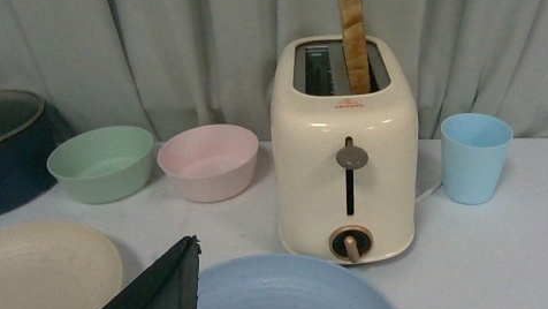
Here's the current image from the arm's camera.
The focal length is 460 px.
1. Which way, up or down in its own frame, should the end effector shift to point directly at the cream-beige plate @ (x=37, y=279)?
To aim directly at the cream-beige plate @ (x=37, y=279), the end effector must shift, in its own frame, down.
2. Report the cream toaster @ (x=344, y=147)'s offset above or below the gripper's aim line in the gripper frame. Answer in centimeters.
For the arm to point straight at the cream toaster @ (x=344, y=147), its up/down shift in the tool frame is 12 cm down.
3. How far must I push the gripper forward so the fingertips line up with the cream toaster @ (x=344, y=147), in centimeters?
The fingertips would draw level with the cream toaster @ (x=344, y=147) after a forward move of 23 cm.
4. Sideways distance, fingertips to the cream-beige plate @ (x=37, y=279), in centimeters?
The TCP must translate sideways to align with the cream-beige plate @ (x=37, y=279), by 28 cm to the left.
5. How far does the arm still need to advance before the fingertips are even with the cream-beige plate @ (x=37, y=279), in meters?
The fingertips would draw level with the cream-beige plate @ (x=37, y=279) after a forward move of 0.22 m.
